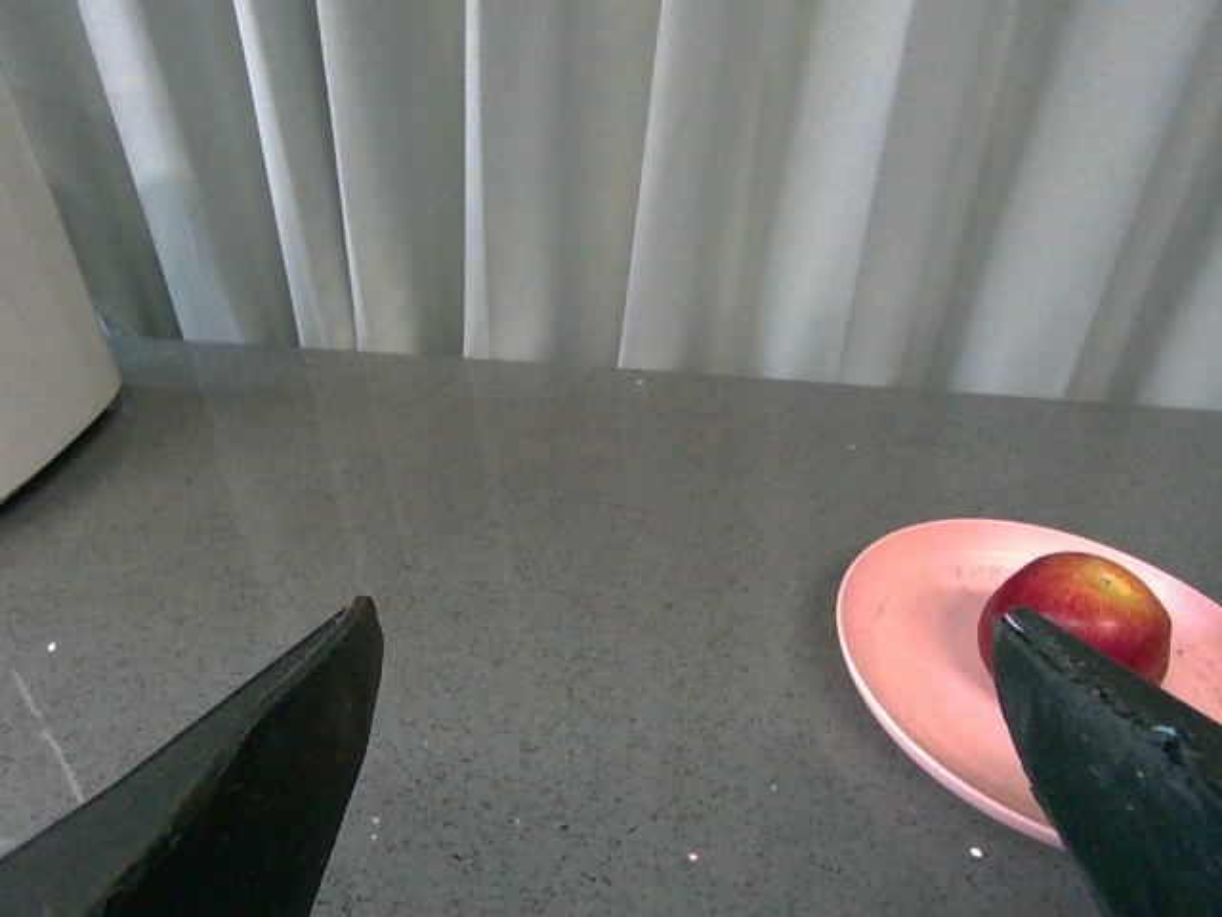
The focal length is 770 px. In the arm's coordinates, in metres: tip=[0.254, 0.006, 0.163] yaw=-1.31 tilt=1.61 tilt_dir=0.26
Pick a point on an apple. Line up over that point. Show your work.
Apple: at (1079, 602)
Going straight down, the gripper lands: below the picture
Error right in the picture ≈ 0.220 m
Error up in the picture ≈ 0.208 m
Picture right, in the arm's axes = (cos(yaw), sin(yaw)) = (cos(-1.31), sin(-1.31)) = (0.258, -0.966)
Picture up, in the arm's axes = (-sin(yaw), cos(yaw)) = (0.966, 0.258)
Move = error right × picture right + error up × picture up = 0.220 × (0.258, -0.966) + 0.208 × (0.966, 0.258) = (0.258, -0.159) m
Goal = tip + move = (0.254, 0.006) + (0.258, -0.159) = (0.512, -0.153) m
Distance to move = √(0.258² + (-0.159)²) = 0.303 m
Lined up to begin with (within 0.02 m)? 0.303 ≥ 0.02, so no
